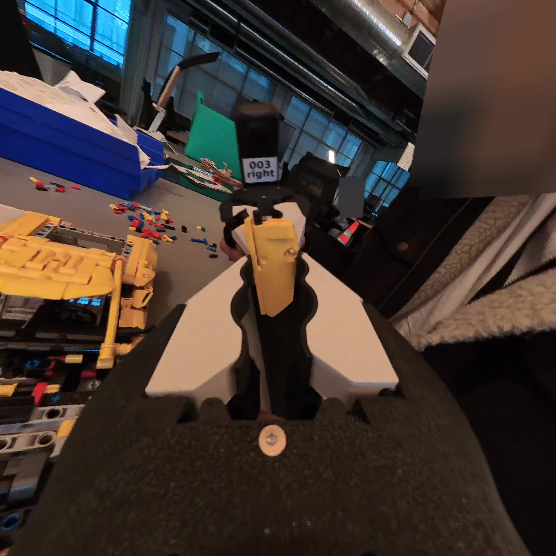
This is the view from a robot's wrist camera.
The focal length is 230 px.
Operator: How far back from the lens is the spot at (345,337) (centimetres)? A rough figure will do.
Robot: 8
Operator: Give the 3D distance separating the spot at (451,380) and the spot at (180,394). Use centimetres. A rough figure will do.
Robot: 26
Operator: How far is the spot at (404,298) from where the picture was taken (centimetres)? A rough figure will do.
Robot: 31
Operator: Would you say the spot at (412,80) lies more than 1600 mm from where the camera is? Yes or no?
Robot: Yes
